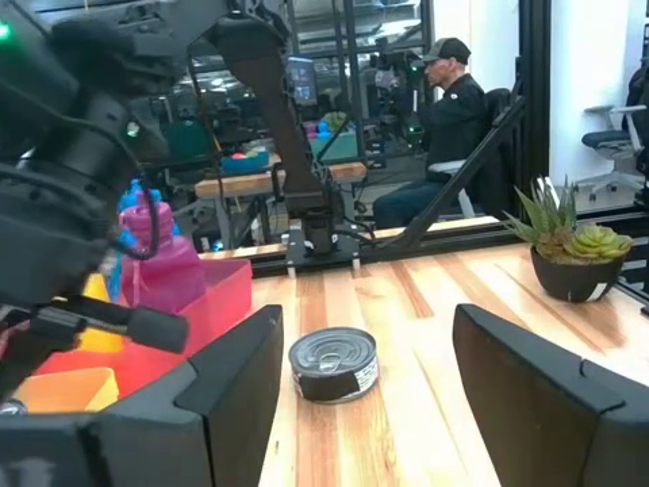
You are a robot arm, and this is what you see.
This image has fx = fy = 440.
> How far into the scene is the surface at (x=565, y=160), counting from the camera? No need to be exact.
Around 343 cm
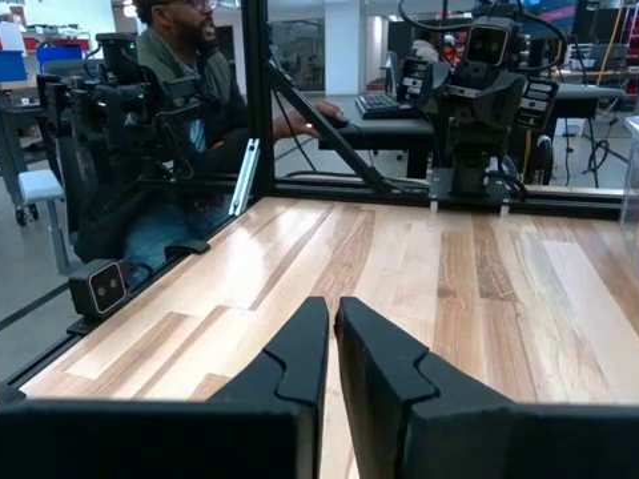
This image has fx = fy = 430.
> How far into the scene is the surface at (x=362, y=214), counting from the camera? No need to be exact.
Around 71 cm
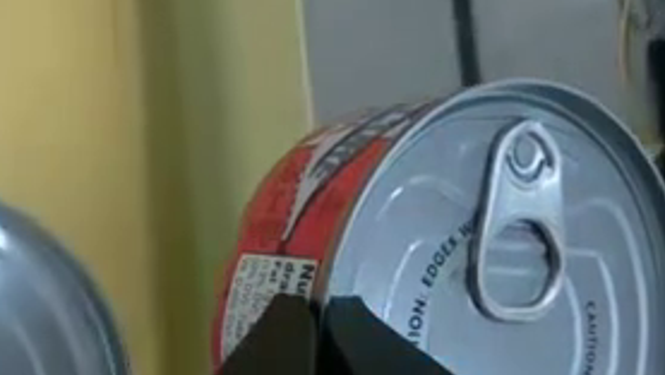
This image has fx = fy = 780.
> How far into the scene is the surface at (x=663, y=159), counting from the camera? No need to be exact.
Around 245 cm
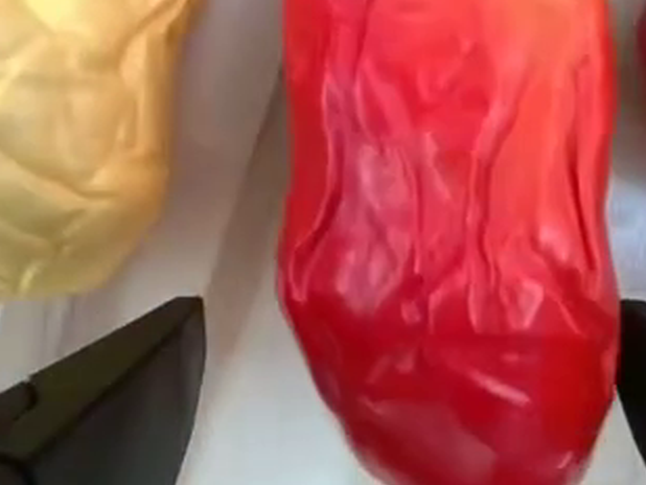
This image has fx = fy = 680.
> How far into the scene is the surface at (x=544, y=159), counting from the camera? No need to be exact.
Around 9 cm
